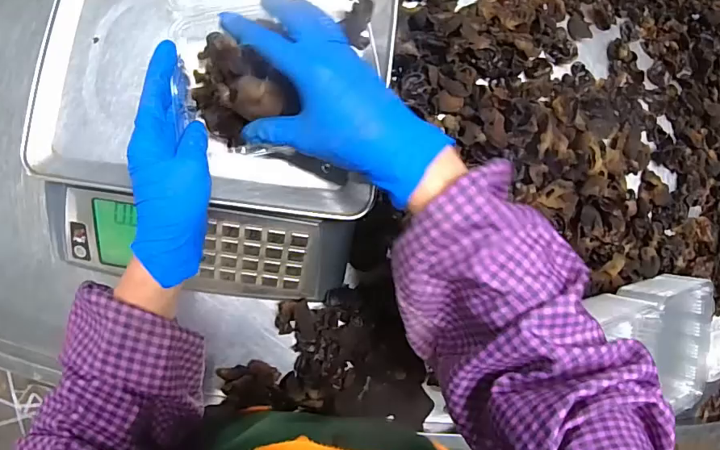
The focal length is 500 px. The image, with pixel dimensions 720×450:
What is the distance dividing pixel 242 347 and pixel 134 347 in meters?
0.23

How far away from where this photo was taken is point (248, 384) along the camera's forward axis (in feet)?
1.67

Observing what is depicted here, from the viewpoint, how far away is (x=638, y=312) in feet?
1.56

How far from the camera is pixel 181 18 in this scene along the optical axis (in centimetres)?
40.2

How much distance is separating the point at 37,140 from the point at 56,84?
57 mm

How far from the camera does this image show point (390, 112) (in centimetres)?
31.9

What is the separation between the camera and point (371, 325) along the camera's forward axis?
1.773 feet

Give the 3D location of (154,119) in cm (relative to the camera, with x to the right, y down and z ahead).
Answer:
(-15.1, -7.7, 33.8)

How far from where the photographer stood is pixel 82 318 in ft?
1.07

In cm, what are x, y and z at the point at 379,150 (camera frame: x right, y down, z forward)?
(1.3, -4.8, 31.8)

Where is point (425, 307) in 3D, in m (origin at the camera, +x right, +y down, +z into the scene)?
(0.050, 0.063, 0.373)

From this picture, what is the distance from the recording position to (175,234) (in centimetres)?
32.8

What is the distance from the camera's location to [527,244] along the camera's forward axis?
33.0 centimetres

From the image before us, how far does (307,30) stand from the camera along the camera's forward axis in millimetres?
336
